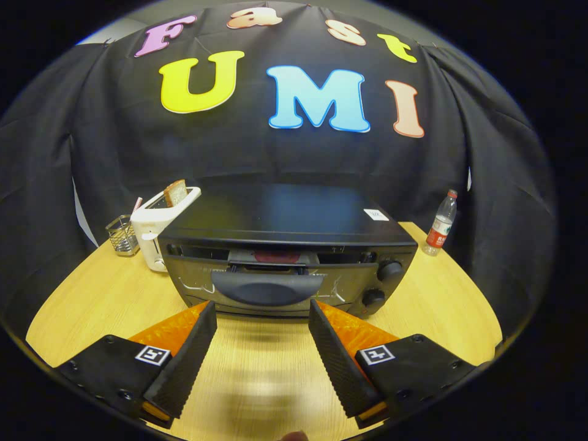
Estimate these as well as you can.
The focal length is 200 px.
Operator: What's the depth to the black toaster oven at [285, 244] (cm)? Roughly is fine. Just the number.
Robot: 19
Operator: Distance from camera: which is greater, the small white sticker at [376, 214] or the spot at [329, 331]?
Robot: small white sticker at [376, 214]
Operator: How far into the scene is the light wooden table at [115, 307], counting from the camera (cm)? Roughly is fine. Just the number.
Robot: 20
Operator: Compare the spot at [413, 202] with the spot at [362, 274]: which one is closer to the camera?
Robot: spot at [362, 274]
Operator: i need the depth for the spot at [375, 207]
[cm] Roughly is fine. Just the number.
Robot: 31
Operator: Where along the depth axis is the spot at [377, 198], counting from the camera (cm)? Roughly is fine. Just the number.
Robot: 74
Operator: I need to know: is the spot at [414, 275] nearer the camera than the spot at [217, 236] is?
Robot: no
